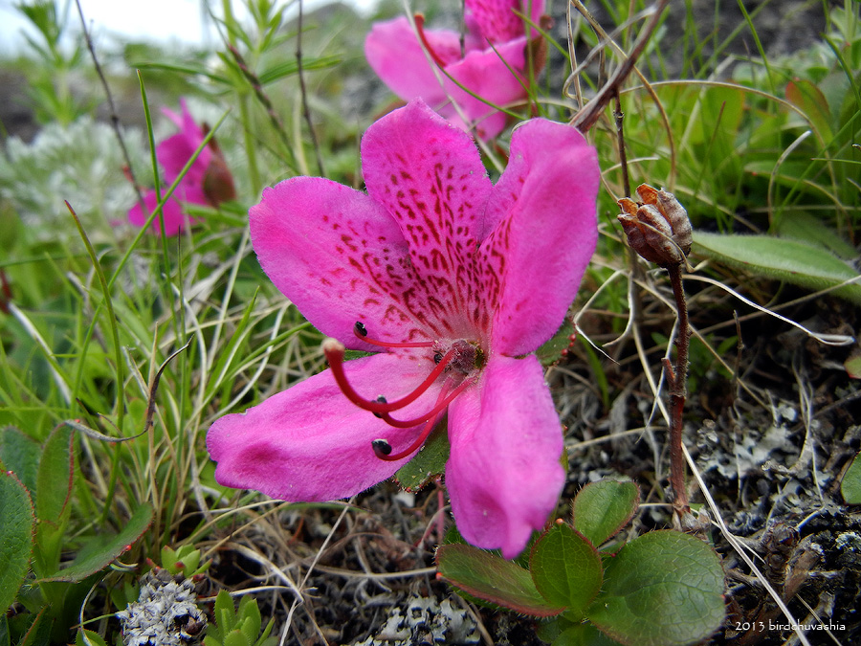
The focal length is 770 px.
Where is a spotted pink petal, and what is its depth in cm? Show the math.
Location: (540, 232)
Endpoints: (519, 354), (558, 124)
Apparent size = sqrt((558 - 519)^2 + (354 - 124)^2) = 233 px
Actual size: about 2.0 cm
Distance = focal length * actual size / apparent size = 770 * 2.0 / 233 = 6.6 cm
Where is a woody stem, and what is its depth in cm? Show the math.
Location: (677, 395)
Endpoints: (679, 263), (683, 525)
Apparent size = sqrt((683 - 679)^2 + (525 - 263)^2) = 262 px
Actual size: about 2.6 cm
Distance = focal length * actual size / apparent size = 770 * 2.6 / 262 = 7.6 cm
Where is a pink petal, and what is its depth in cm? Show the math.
Location: (432, 210)
Endpoints: (406, 106), (465, 336)
Apparent size = sqrt((465 - 406)^2 + (336 - 106)^2) = 237 px
Actual size: about 2.4 cm
Distance = focal length * actual size / apparent size = 770 * 2.4 / 237 = 7.8 cm
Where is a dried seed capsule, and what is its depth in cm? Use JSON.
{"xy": [656, 226], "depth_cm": 7.0}
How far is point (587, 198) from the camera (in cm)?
6.3
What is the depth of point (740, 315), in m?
0.10
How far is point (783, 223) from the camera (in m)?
0.10
